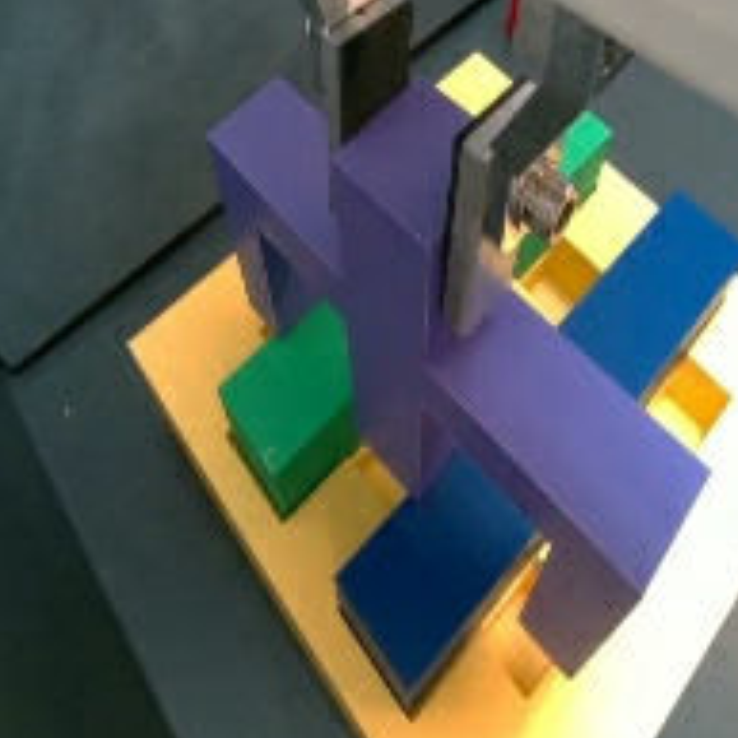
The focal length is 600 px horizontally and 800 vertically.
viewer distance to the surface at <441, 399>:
0.154 m
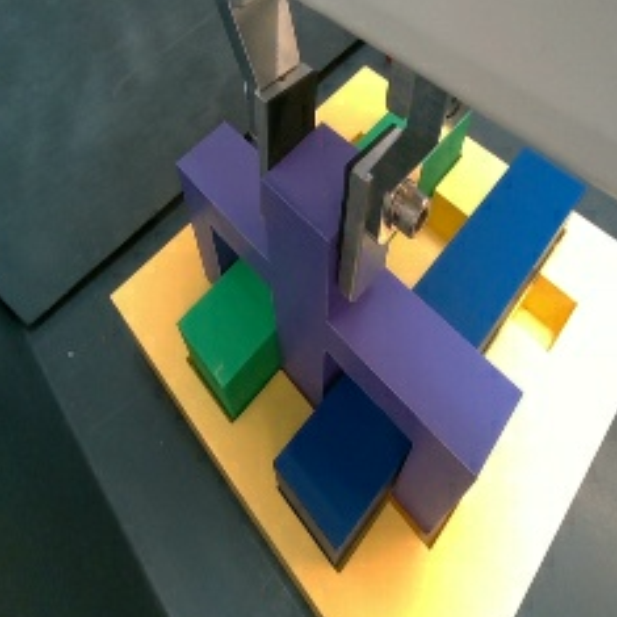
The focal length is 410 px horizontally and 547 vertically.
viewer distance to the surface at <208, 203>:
0.181 m
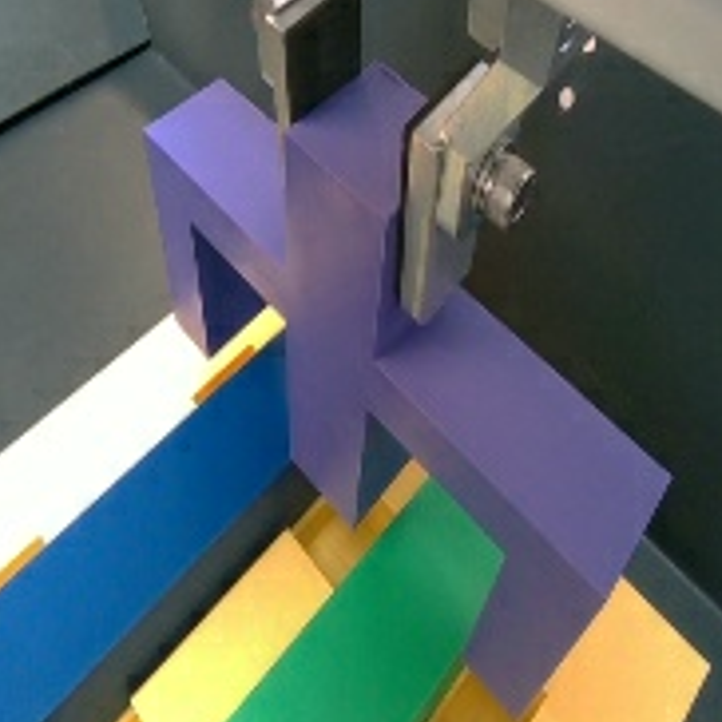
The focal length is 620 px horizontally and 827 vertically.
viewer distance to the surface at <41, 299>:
0.349 m
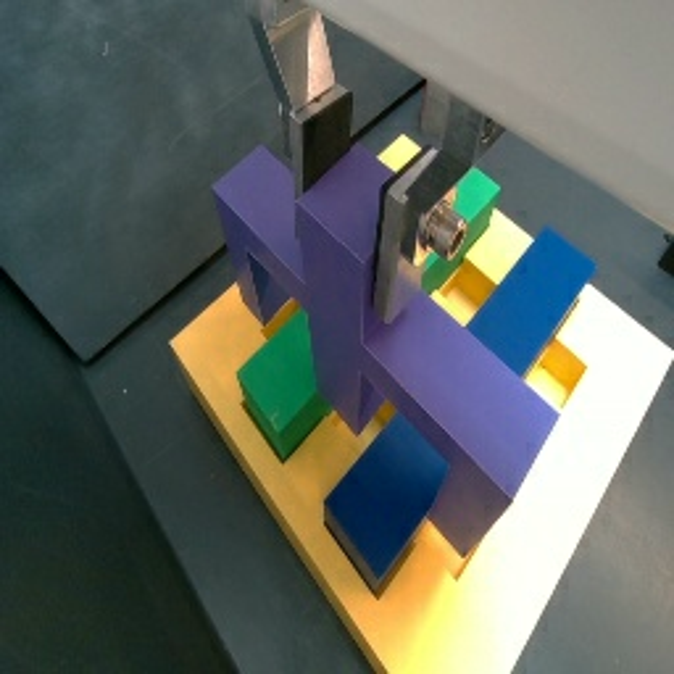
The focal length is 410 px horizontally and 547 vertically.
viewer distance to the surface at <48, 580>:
0.167 m
